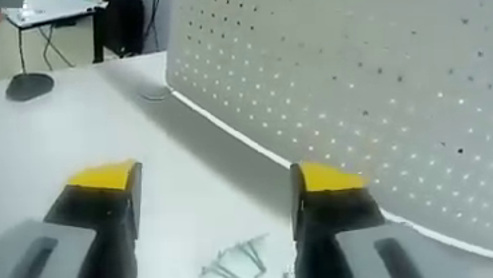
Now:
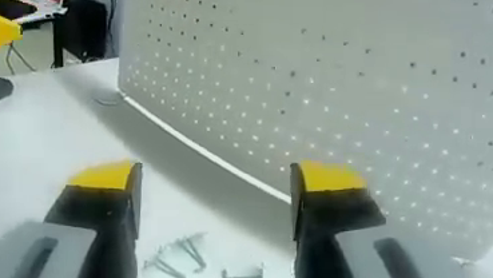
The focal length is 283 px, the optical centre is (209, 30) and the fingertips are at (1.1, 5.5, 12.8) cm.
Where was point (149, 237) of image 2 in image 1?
[205, 241]
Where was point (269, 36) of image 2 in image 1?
[315, 22]
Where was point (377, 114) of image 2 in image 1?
[422, 98]
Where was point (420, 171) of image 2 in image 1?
[463, 158]
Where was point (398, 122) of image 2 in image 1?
[443, 106]
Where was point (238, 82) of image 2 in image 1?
[298, 74]
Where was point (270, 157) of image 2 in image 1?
[329, 151]
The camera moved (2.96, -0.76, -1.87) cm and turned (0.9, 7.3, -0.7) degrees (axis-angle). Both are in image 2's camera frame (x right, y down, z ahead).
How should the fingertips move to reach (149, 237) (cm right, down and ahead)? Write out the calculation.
Match in image 1: (205, 241)
Lens distortion: too large to triangulate
Depth ≈ 24.7 cm
Right of the camera ≈ -6.7 cm
Down from the camera ≈ 22.9 cm
From the fingertips = (right, down, depth) - fingertips = (-6.7, 22.9, 24.7) - (1.1, 5.5, 12.8) = (-7.8, 17.4, 11.9) cm
Between the fingers? no
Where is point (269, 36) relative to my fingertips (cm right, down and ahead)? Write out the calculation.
Match in image 1: (315, 22)
Lens distortion: too large to triangulate
Depth ≈ 33.1 cm
Right of the camera = (x - centre x) × depth / focal length = (269 - 209) × 33.1 / 283 = 7.0 cm
Down from the camera = (y - centre y) × depth / focal length = (36 - 30) × 33.1 / 283 = 0.7 cm
From the fingertips = (right, down, depth) - fingertips = (7.0, 0.7, 33.1) - (1.1, 5.5, 12.8) = (5.9, -4.8, 20.3) cm
Between the fingers? no
